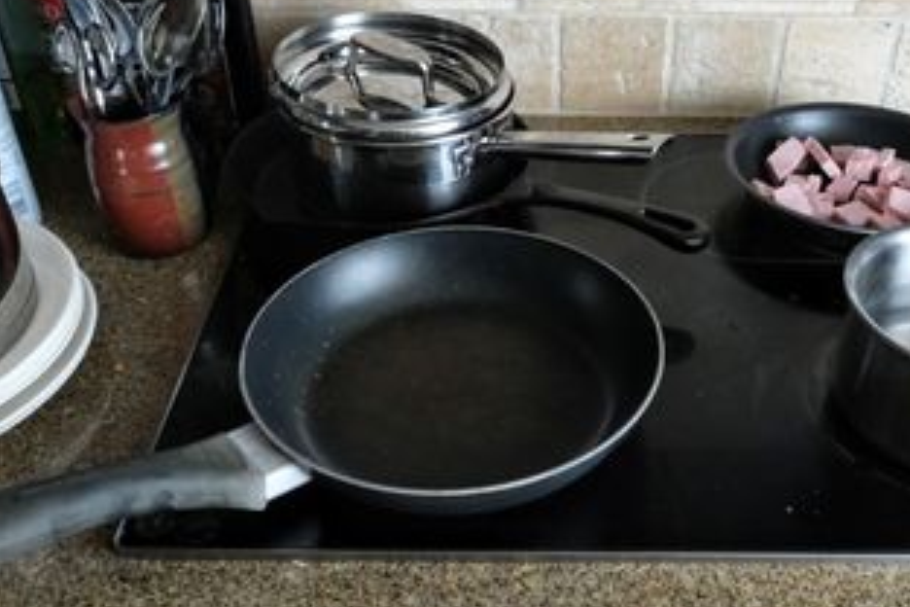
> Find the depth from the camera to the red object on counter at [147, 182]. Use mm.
916
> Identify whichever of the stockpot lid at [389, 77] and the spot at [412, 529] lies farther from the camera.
stockpot lid at [389, 77]
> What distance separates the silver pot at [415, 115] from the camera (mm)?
920
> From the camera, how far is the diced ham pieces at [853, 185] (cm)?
100.1
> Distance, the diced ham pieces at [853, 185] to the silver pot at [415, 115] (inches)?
14.2
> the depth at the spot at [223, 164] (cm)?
103.4
